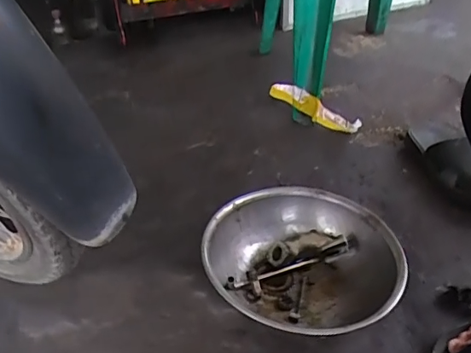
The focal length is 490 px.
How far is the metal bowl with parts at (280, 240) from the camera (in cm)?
66.5
